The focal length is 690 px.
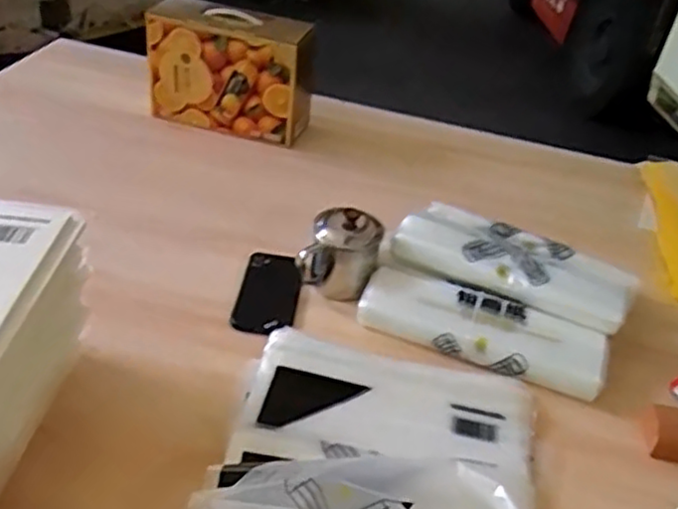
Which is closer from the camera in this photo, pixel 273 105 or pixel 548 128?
pixel 273 105

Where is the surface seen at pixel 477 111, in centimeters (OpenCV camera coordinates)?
(47.0, -48.4, 234.0)

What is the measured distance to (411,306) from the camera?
84.1 cm

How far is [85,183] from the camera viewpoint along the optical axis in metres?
1.07

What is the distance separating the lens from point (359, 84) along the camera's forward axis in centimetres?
215.5

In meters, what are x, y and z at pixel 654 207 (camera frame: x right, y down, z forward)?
(0.510, -0.076, 1.115)

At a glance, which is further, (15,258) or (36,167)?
(36,167)

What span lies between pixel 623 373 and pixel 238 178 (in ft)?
2.17

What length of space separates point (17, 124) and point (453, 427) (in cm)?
81.4

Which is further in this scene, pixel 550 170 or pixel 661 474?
pixel 550 170

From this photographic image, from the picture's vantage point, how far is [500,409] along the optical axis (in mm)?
751

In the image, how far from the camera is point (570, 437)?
0.73 metres

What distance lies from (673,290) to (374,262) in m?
0.43

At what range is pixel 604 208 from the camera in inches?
44.01

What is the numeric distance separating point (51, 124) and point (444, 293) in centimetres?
69.1

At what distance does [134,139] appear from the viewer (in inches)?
45.09

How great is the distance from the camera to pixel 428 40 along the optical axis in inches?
102.97

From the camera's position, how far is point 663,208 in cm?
111.7

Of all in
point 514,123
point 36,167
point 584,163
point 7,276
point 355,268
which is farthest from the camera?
point 514,123

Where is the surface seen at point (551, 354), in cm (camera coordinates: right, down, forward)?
(24.5, 11.5, 79.6)

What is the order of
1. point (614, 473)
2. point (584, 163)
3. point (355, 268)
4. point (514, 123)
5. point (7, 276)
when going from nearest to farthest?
point (7, 276) < point (614, 473) < point (355, 268) < point (584, 163) < point (514, 123)

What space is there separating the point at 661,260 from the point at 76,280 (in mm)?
809

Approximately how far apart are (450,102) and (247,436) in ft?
5.98
